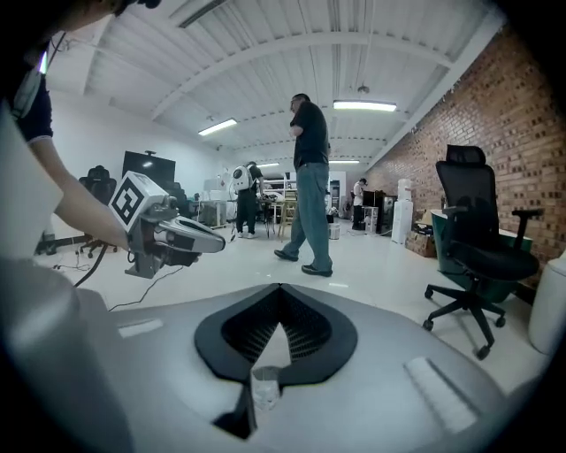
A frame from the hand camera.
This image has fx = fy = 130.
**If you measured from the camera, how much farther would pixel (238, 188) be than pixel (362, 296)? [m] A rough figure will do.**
Close to 1.4 m.

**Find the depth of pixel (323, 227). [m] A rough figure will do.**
It's 1.0 m away.

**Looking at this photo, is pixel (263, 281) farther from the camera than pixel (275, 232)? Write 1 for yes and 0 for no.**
0

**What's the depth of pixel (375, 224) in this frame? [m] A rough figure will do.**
Pixel (375, 224) sits about 3.4 m away.

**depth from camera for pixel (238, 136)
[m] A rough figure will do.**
It's roughly 3.8 m from the lens.

